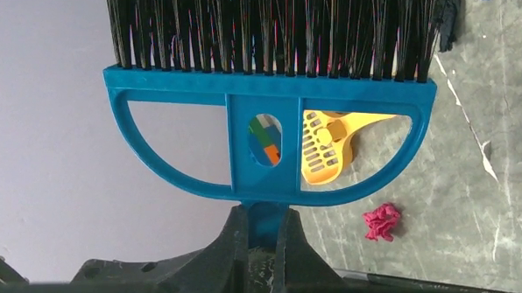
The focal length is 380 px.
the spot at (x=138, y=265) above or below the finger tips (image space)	below
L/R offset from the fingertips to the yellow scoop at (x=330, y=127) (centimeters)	right by 5.3
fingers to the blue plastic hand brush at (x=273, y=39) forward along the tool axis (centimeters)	2.1
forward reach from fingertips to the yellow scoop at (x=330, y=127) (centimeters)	20.7
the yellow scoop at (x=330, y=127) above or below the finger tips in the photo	above
